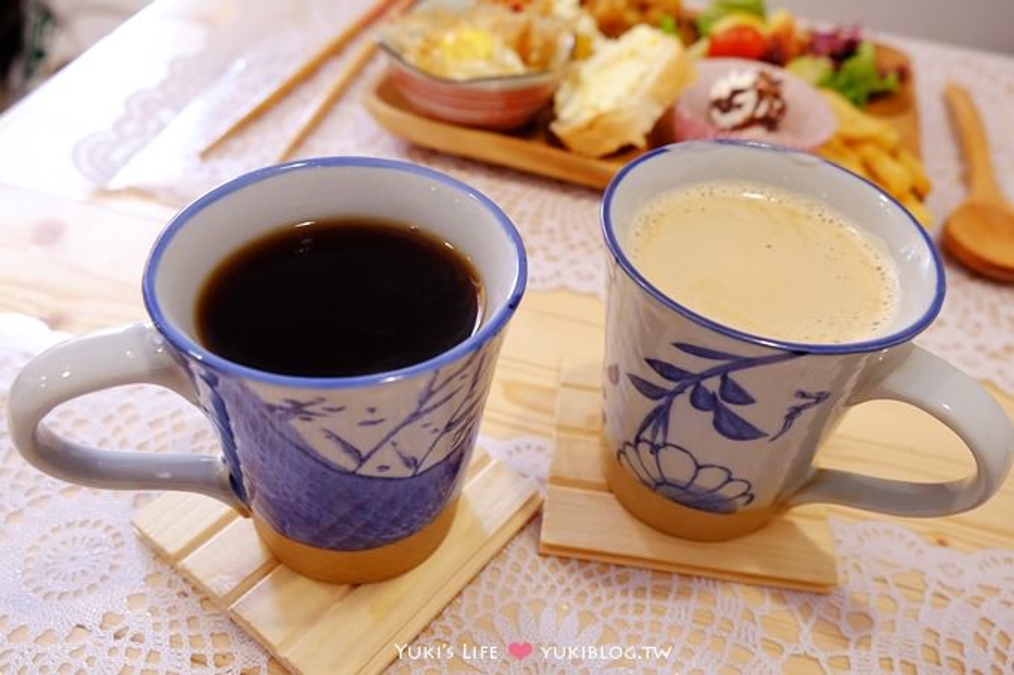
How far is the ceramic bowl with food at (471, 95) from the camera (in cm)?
40.3
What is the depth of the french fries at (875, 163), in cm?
41.8
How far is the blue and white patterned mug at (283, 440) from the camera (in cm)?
18.7
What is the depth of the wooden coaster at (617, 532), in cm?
23.7
